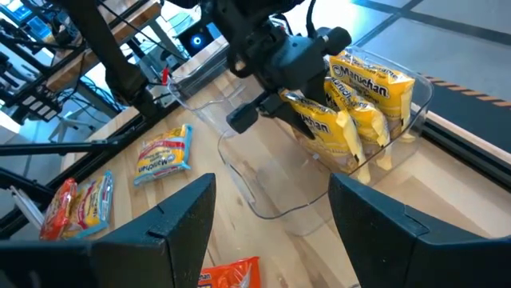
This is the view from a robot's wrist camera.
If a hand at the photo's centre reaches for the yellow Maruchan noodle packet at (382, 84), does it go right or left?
Right.
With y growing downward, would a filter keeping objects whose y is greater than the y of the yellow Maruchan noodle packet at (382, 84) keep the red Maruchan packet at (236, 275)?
Yes.
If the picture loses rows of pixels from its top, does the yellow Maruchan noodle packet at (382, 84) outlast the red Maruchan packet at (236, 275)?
No.
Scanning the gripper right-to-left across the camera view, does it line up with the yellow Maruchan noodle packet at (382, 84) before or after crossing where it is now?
Before.
